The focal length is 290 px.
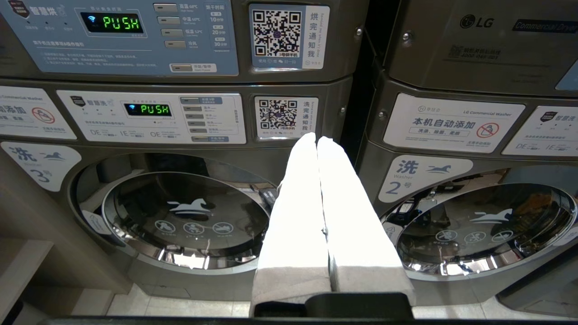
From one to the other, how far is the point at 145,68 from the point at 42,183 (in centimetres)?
44.7

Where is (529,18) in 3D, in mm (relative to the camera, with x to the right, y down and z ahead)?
(291, -177, 356)

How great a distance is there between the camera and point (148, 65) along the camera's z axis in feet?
1.34

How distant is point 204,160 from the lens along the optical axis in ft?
1.90

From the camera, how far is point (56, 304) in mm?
1122

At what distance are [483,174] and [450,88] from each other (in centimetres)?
25.1

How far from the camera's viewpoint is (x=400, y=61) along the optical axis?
431mm

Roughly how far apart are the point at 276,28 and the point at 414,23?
18.2cm

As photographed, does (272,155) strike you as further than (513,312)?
No

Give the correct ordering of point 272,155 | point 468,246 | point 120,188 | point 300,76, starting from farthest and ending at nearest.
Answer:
1. point 468,246
2. point 120,188
3. point 272,155
4. point 300,76

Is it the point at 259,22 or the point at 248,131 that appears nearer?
the point at 259,22

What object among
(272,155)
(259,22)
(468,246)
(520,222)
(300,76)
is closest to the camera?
(259,22)

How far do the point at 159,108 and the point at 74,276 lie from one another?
96.0cm

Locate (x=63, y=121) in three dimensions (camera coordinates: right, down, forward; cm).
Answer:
(-37.7, -7.5, 49.5)

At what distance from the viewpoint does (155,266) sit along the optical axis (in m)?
0.94

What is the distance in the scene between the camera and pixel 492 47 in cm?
38.5

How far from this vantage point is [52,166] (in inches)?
23.41

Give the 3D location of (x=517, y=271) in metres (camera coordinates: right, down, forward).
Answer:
(0.728, 0.337, 0.938)

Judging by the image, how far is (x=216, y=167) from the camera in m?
0.59

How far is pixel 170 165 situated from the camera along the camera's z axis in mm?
588

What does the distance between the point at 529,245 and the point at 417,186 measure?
0.50 m

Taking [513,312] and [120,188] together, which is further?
[513,312]

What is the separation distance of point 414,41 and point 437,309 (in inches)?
45.57
